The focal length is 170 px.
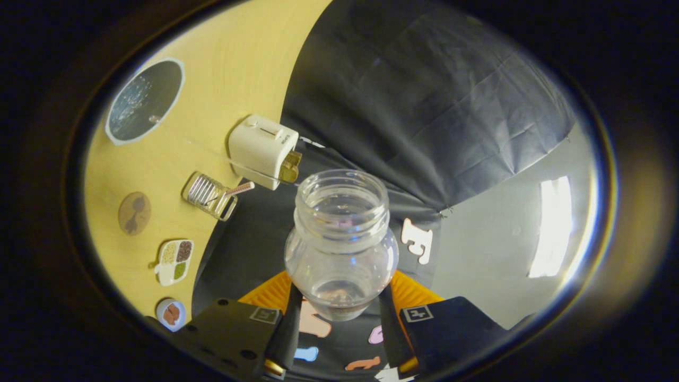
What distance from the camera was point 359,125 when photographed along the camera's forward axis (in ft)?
2.668

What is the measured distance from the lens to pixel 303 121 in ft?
2.760

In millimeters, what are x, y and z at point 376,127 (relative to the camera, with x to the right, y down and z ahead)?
(166, -408, 801)

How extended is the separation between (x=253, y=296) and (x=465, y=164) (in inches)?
46.34

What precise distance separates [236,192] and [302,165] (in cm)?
69.1

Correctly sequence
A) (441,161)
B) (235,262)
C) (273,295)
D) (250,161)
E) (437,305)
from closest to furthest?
(437,305) → (273,295) → (250,161) → (235,262) → (441,161)

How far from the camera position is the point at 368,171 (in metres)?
1.081

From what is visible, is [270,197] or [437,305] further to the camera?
[270,197]

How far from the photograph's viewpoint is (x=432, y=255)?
44.13 inches

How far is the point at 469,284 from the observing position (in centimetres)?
96.3

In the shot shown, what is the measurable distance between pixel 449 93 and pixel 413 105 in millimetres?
206

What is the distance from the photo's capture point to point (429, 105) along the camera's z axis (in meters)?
0.629

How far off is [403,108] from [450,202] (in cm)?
93.4

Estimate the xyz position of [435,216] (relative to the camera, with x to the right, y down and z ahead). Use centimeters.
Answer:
(76.2, 17.6, 129.0)

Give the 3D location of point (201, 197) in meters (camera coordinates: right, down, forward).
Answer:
(-0.288, 0.000, 0.268)

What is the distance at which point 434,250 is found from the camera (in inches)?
45.21

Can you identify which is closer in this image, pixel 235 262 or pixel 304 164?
pixel 235 262

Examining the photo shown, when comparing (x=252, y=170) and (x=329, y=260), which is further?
(x=252, y=170)

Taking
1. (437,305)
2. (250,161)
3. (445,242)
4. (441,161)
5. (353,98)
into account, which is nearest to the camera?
(437,305)

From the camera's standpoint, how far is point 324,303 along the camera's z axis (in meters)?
0.087

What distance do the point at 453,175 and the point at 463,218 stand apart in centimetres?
54.0

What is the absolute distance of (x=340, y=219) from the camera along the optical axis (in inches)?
2.65

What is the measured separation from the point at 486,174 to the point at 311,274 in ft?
4.313
